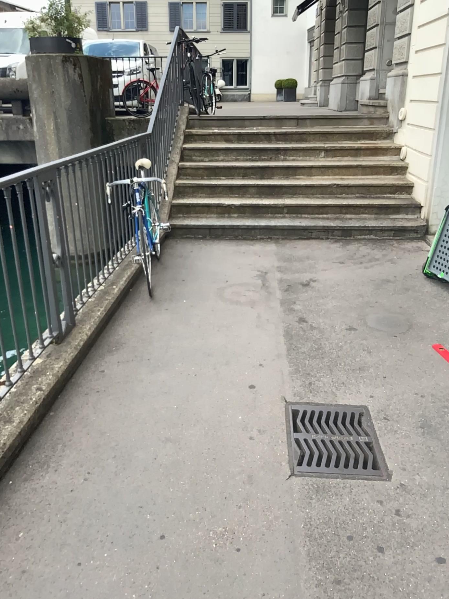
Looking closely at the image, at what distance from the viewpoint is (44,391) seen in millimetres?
2623

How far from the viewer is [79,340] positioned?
10.1 feet

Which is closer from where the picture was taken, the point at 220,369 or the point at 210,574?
the point at 210,574

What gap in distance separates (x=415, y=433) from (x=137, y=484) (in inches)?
51.4

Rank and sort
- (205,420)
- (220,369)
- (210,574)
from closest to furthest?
(210,574) < (205,420) < (220,369)

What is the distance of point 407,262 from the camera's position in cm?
481

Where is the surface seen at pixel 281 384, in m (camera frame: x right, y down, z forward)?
(0.32, 0.47, 2.90)

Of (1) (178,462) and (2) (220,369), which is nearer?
(1) (178,462)

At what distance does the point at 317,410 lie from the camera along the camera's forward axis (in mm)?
2688

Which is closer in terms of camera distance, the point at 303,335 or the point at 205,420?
the point at 205,420

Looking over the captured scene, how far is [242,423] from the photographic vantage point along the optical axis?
8.38ft

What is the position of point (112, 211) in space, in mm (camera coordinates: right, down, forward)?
(-908, -719, 4212)

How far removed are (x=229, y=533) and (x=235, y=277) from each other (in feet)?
9.29

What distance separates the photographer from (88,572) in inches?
69.5

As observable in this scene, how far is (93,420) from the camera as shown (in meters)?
2.56

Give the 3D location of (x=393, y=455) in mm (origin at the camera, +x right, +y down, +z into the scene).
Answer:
(752, 692, 2332)

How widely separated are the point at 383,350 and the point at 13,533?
2.28 metres

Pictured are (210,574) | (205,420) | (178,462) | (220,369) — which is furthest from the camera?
(220,369)

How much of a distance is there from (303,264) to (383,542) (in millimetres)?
3202

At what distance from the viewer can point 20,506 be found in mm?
2040

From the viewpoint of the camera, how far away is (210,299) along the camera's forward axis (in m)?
4.07

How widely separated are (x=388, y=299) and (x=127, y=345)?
2033 millimetres

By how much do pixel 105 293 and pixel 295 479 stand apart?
2.07 metres
